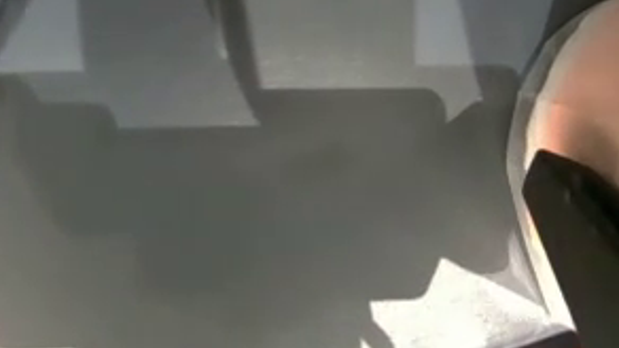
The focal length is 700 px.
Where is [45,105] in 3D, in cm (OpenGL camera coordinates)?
(-5.5, 1.4, -14.0)

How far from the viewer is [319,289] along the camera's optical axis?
0.546 ft

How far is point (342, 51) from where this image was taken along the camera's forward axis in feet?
0.497

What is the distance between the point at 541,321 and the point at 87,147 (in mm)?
118

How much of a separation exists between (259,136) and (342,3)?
33mm

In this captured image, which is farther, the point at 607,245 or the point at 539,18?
the point at 539,18

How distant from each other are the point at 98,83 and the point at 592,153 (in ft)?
0.314

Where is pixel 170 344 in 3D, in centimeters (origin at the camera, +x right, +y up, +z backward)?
(-3.3, -4.1, -16.2)

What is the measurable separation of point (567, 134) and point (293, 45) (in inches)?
2.23

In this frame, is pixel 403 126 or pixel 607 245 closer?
pixel 607 245

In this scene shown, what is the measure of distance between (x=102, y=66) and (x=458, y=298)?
0.100 meters

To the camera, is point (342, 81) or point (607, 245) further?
point (342, 81)

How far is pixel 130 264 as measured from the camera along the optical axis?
15.4 cm

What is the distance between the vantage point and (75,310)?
6.08 inches

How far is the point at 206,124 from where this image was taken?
0.149 metres

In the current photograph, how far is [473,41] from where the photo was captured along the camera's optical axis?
0.157 m

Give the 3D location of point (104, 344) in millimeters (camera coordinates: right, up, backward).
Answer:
(-49, -40, -159)

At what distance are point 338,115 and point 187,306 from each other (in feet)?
0.183

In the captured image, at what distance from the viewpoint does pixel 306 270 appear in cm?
16.4

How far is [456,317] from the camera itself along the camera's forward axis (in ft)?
0.578

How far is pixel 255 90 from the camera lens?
0.149m
